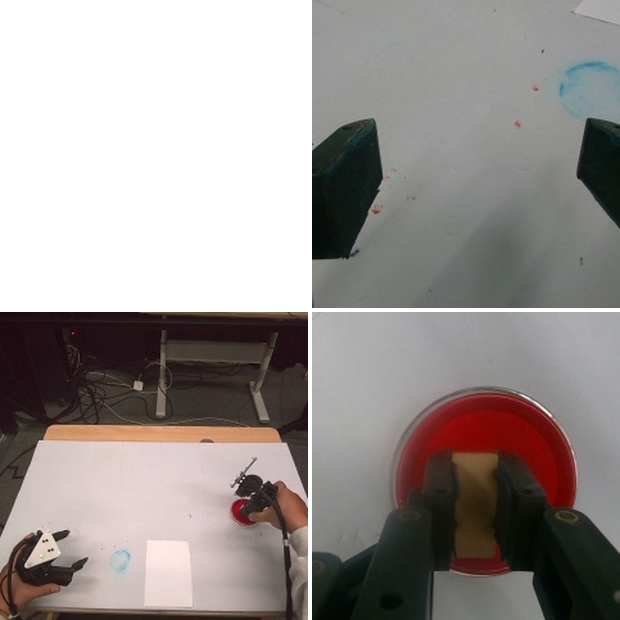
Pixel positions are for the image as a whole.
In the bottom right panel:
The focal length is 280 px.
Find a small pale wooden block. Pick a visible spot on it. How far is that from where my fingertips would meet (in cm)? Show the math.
Where the fingertips would meet: pixel (470, 482), depth ~ 11.2 cm
Small pale wooden block: pixel (475, 505), depth ~ 9.6 cm
Forward = object depth - fingertip depth = 9.6 - 11.2 = -1.6 cm
Right of the fingertips ~ 0.0 cm
Down from the fingertips ~ 0.7 cm
Distance = sqrt(forward**2 + right**2 + down**2) = sqrt((-1.6)**2 + 0.0**2 + 0.7**2) = 1.7 cm
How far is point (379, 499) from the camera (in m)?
0.12
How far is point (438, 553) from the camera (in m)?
0.08
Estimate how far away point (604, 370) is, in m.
0.13
